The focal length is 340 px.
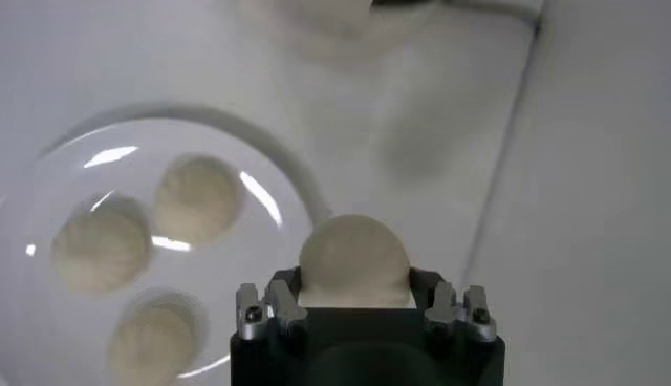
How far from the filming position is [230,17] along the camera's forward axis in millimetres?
405

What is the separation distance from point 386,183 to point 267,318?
327mm

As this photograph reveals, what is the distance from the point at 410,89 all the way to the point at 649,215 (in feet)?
1.510

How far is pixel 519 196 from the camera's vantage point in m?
0.499

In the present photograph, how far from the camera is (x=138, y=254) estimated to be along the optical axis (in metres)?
0.383

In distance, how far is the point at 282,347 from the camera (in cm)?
13.8

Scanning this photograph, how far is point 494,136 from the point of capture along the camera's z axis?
49.6 centimetres

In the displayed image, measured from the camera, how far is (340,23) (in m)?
0.437

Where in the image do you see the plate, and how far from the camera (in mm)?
(126, 147), 369 mm

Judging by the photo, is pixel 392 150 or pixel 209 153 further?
pixel 392 150

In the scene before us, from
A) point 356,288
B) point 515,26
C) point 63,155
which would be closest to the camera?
point 356,288

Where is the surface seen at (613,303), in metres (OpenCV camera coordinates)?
(0.439, 0.174, 0.545)

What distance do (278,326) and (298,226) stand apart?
278mm

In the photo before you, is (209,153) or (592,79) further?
(592,79)

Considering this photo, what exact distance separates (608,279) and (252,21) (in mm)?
648

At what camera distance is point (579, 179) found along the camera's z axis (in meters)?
0.521

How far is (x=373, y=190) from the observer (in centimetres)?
45.4

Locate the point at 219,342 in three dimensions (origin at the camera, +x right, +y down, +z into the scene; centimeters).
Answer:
(-14.2, 17.5, 40.5)
